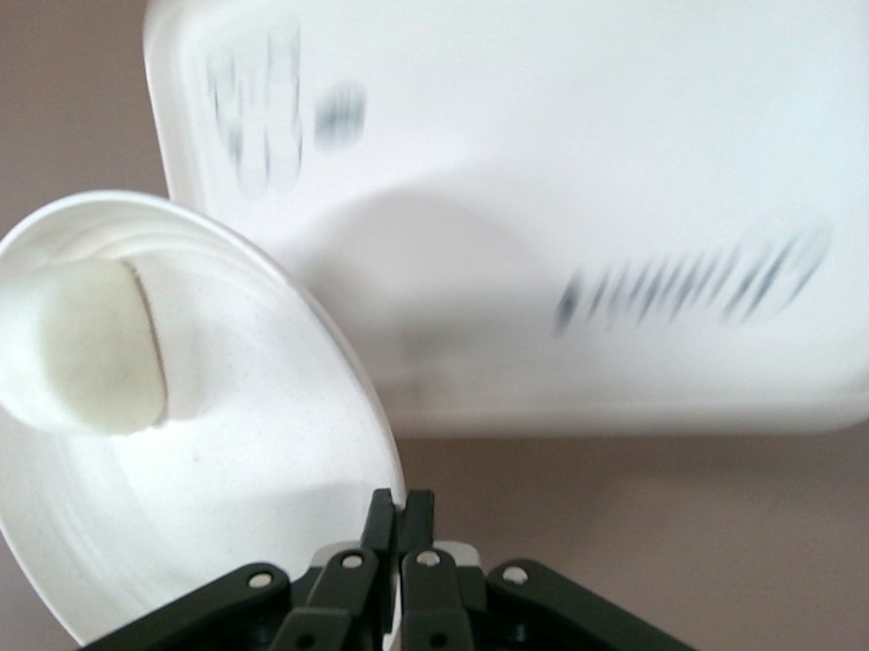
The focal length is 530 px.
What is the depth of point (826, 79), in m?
0.163
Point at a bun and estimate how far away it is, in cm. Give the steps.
Location: (79, 346)
Opposite edges: (84, 259), (84, 433)
Size in the image = 433 - 259 = 174 px
Real size ≈ 6.1 cm
Distance from the camera = focal length * real size / size in the image = 530 * 6.1 / 174 = 18.6 cm
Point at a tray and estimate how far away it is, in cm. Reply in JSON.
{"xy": [570, 175], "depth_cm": 19.8}
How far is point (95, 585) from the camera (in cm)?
20.8
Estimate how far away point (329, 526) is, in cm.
18.4
